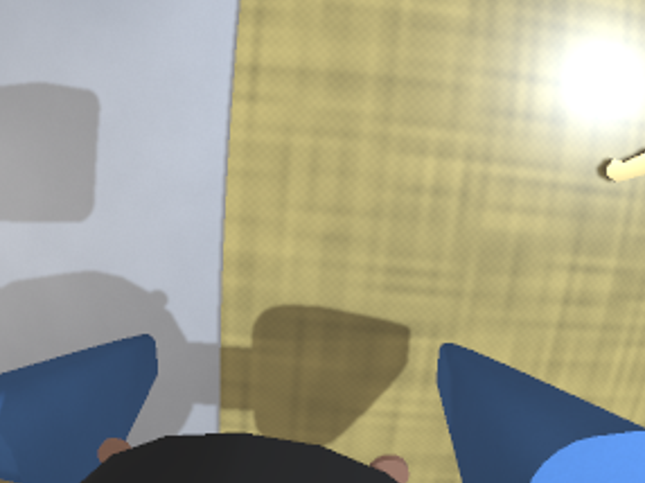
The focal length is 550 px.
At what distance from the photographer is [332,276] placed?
156mm

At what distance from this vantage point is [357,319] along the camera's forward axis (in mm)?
159

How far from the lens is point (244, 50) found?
14.2 centimetres

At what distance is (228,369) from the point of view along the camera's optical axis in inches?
6.51

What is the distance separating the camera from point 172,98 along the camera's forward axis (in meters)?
0.149

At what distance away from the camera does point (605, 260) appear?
0.150 meters

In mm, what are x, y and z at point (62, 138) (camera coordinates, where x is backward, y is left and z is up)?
(-153, 80, 31)

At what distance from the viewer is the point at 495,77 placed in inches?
5.50

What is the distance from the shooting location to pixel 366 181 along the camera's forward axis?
0.488 ft

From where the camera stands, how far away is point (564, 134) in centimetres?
14.2
